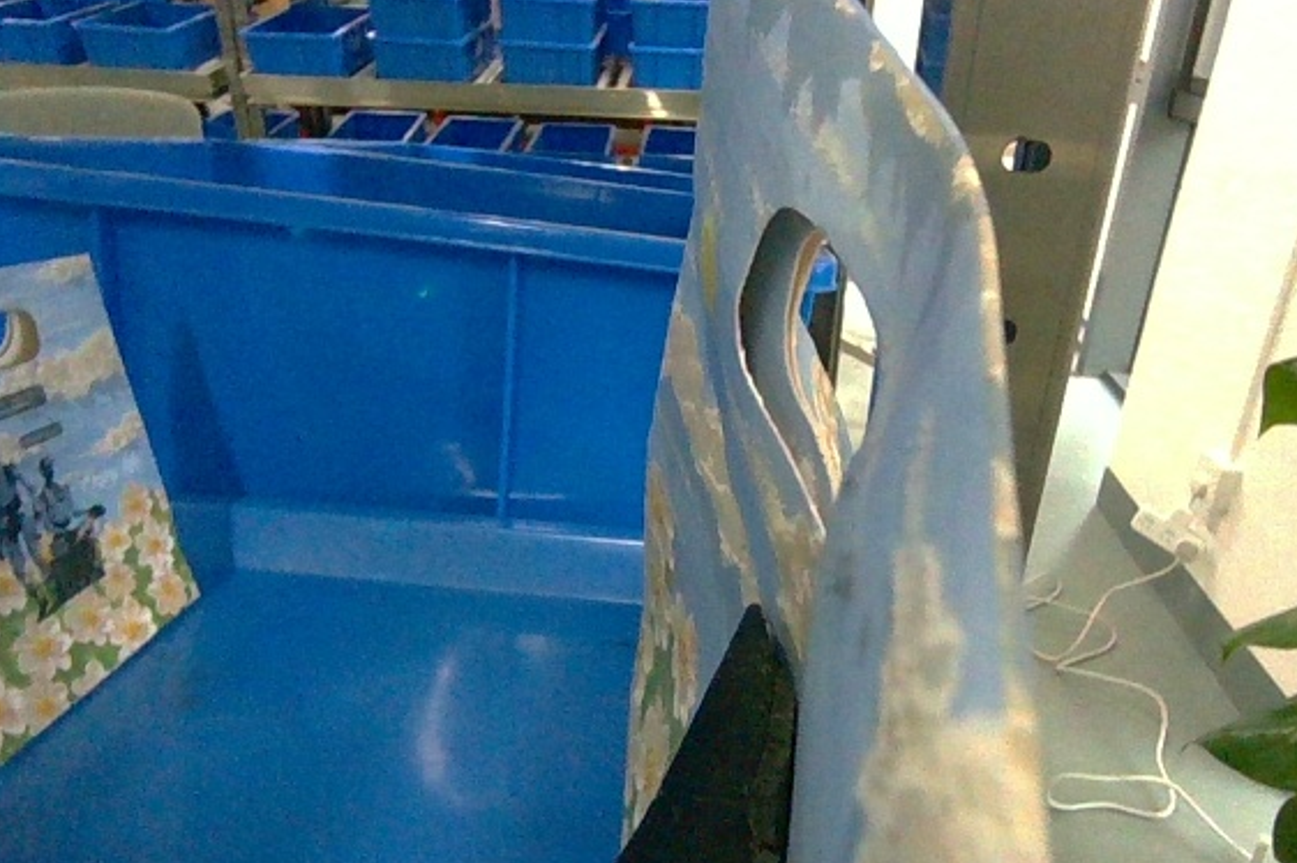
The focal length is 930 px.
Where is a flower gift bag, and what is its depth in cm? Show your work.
Location: (65, 568)
Opposite edges: (71, 259), (71, 707)
Apparent size = 707 - 259 = 448 px
Actual size: about 16.9 cm
Depth = focal length * actual size / apparent size = 930 * 16.9 / 448 = 35.1 cm
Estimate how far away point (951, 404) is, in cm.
6.6
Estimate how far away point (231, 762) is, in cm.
33.7
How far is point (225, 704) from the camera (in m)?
0.360
